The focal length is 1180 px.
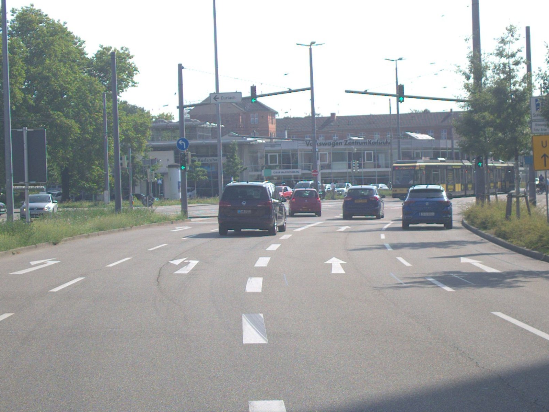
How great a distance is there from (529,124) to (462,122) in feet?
41.0

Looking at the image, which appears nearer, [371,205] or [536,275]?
[536,275]

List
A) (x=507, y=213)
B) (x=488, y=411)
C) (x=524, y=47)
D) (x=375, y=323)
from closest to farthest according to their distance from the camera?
(x=488, y=411)
(x=375, y=323)
(x=524, y=47)
(x=507, y=213)

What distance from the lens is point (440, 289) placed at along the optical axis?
1783 centimetres

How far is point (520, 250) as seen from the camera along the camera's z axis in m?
28.9

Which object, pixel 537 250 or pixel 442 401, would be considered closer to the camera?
pixel 442 401

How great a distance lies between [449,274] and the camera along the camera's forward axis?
21.1 m

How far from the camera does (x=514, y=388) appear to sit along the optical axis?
9.14 metres

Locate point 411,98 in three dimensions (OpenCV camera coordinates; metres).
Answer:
(6.36, -4.95, 54.53)

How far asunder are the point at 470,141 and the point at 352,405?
38.7 m

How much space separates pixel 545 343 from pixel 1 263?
15.0 m

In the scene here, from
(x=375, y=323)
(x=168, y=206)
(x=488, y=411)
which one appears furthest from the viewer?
(x=168, y=206)

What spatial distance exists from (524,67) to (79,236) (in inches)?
556

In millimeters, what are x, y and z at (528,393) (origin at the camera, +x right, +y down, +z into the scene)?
(1911, 1403, 8880)

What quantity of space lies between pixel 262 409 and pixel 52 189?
2808 cm

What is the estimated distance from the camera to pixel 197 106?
54.9 m

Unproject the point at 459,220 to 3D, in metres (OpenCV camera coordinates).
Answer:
(6.55, 0.50, 41.78)

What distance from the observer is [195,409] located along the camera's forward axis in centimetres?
826

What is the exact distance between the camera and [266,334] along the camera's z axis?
1252 cm

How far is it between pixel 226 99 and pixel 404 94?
8255 mm

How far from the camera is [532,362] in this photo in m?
10.5

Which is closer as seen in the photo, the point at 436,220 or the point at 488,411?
the point at 488,411

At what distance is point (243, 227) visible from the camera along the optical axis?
3783 centimetres
